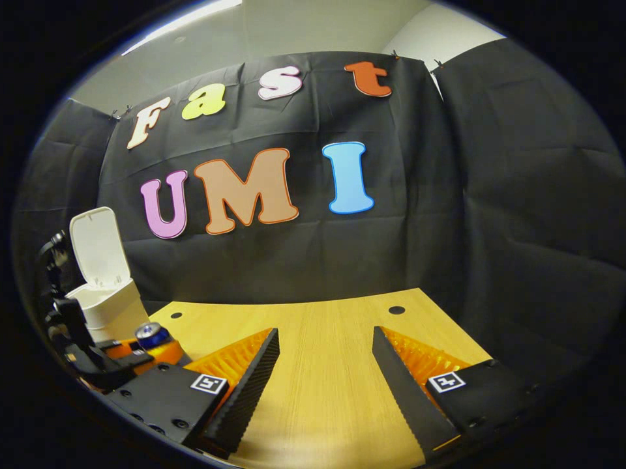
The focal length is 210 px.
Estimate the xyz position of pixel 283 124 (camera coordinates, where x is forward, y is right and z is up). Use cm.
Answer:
(72.6, -11.6, 49.0)

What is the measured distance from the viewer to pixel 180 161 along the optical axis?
0.743 metres

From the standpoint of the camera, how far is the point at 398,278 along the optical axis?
791 millimetres

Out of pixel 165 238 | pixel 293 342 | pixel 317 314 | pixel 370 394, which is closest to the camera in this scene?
pixel 370 394

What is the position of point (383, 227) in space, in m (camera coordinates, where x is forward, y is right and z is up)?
(0.769, 0.263, 0.037)

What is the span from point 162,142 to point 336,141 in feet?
2.597

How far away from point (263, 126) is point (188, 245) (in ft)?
2.015

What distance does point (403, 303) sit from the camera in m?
0.668

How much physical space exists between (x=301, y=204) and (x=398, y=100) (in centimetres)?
69.1

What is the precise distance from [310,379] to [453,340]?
38.1 cm

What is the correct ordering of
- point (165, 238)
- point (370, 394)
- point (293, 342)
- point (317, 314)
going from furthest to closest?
1. point (165, 238)
2. point (317, 314)
3. point (293, 342)
4. point (370, 394)

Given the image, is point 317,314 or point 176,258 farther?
point 176,258

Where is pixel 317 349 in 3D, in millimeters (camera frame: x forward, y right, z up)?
(478, 11, -333)

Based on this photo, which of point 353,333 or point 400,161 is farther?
point 400,161

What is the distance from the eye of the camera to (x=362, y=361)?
1.325 ft

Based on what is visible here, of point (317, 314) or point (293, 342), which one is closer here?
point (293, 342)

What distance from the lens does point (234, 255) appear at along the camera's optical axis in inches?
30.93

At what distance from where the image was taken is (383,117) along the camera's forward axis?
0.727 metres

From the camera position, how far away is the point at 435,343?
0.411 metres

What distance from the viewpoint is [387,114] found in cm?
72.5

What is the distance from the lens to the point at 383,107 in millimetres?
723

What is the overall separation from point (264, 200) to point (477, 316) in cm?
107.8

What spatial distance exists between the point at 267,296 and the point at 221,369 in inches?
30.13
